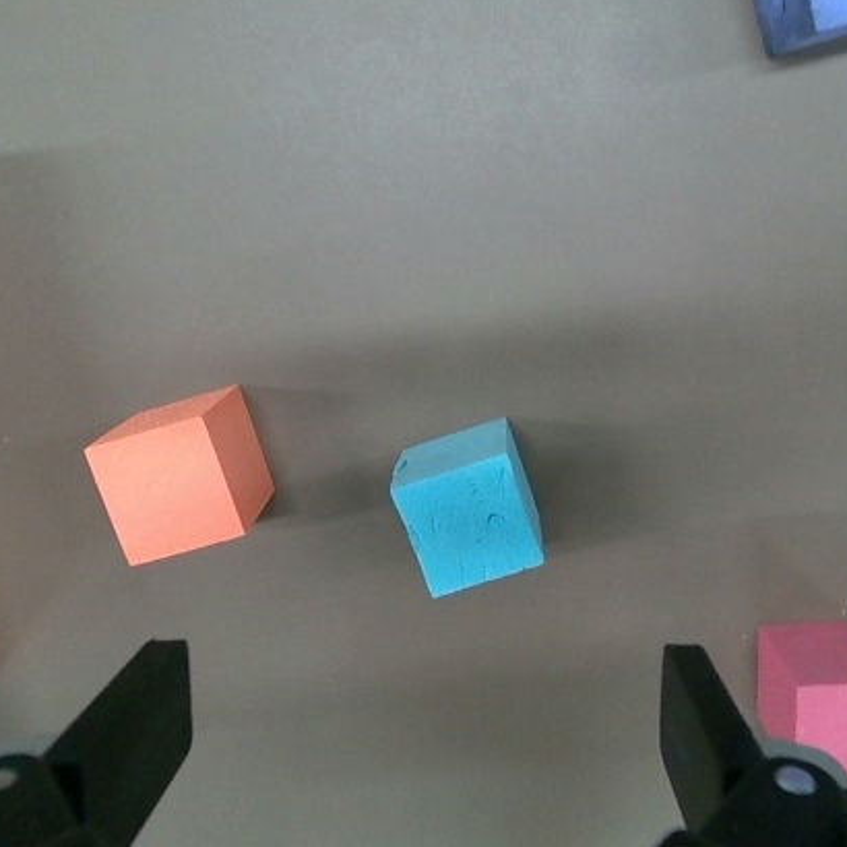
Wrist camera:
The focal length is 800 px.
- range to the resting block at <461, 494> from gripper tips (centimeters): 21.1
